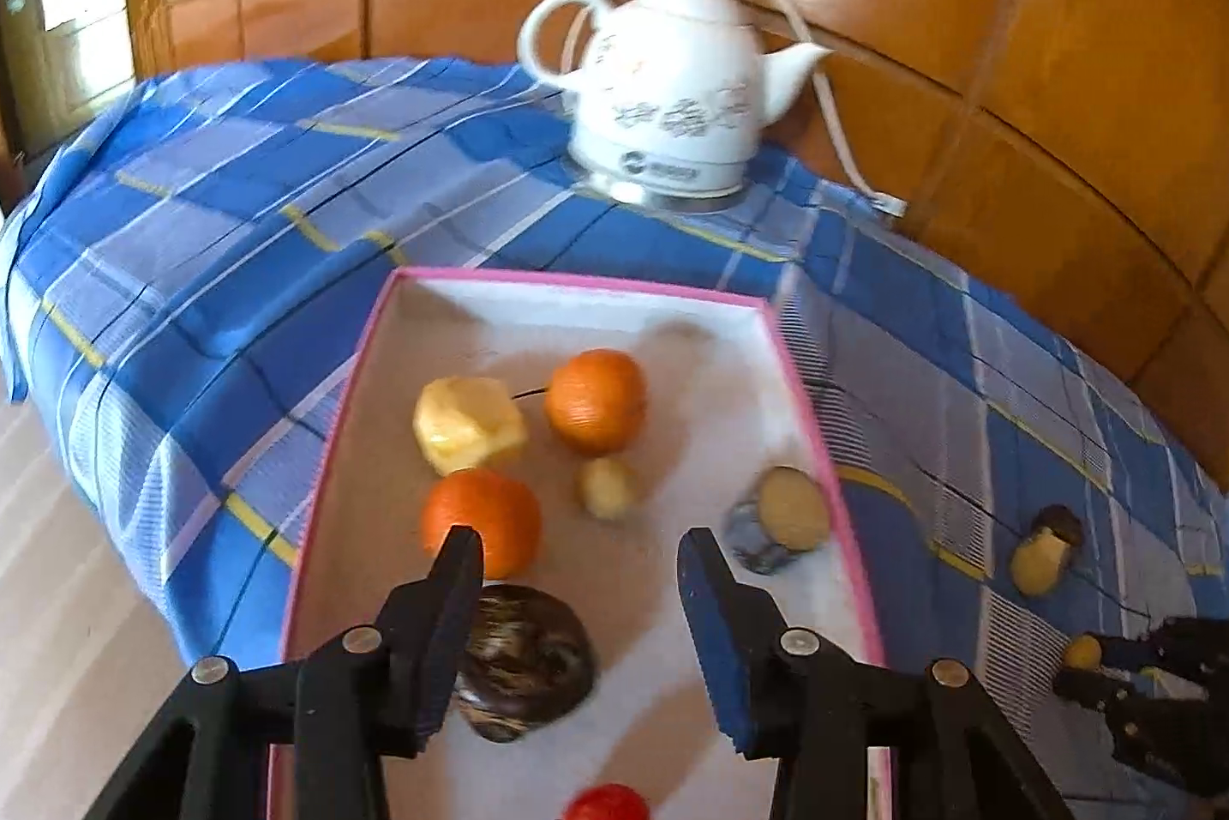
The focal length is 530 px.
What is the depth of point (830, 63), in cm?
39.3
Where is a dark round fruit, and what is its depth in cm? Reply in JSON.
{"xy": [526, 660], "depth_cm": 13.6}
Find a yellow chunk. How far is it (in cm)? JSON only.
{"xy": [468, 424], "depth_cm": 18.4}
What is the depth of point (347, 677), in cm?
6.4
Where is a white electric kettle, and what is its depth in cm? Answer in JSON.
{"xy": [672, 93], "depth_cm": 30.9}
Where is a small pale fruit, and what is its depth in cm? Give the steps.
Location: (607, 486)
Edge pixels: (607, 457), (607, 520)
Size in the image = 520 - 457 = 63 px
Real size ≈ 2.3 cm
Distance = focal length * real size / size in the image = 530 * 2.3 / 63 = 19.3 cm
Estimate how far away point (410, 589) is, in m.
0.087
